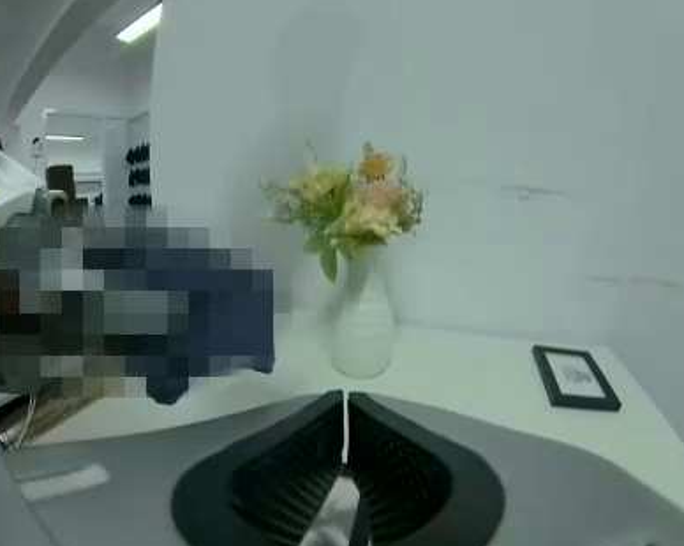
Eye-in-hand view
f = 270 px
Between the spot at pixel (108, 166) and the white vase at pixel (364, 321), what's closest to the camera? the white vase at pixel (364, 321)
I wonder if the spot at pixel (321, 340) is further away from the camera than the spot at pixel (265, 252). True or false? false
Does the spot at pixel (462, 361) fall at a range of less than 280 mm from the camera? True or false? false
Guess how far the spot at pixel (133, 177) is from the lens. 3734 mm
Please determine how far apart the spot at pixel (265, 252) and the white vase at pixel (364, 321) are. 359 mm
